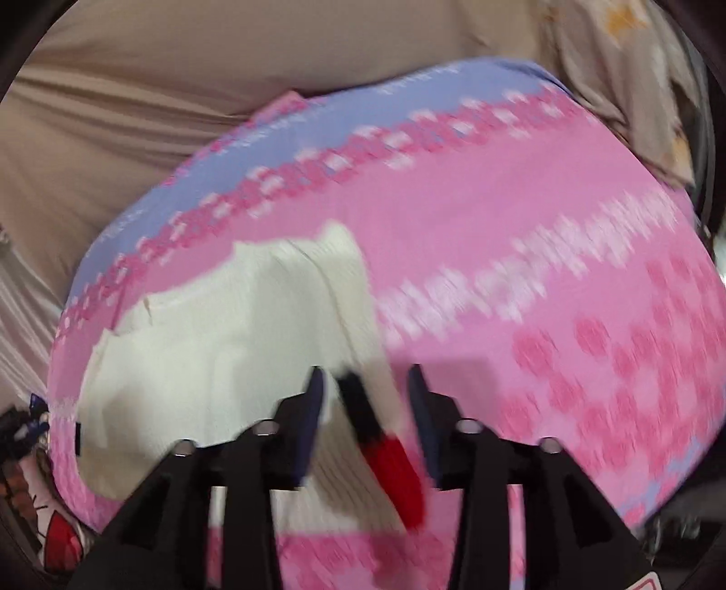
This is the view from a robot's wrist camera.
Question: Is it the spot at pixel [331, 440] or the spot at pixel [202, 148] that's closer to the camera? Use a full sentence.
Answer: Of the spot at pixel [331, 440] and the spot at pixel [202, 148], the camera is closer to the spot at pixel [331, 440].

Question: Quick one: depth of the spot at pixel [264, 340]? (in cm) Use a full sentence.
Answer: From where the picture was taken, the spot at pixel [264, 340] is about 25.2 cm away.

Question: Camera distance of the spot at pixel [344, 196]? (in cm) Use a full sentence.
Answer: The z-distance from the camera to the spot at pixel [344, 196] is 33.2 cm.

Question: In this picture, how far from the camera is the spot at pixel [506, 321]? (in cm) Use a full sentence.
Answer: The camera depth at the spot at pixel [506, 321] is 20.6 cm.

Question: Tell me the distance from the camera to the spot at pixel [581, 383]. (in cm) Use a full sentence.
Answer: The spot at pixel [581, 383] sits 15.9 cm from the camera.

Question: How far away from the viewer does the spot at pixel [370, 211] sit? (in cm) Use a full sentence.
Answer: The depth of the spot at pixel [370, 211] is 30.5 cm.

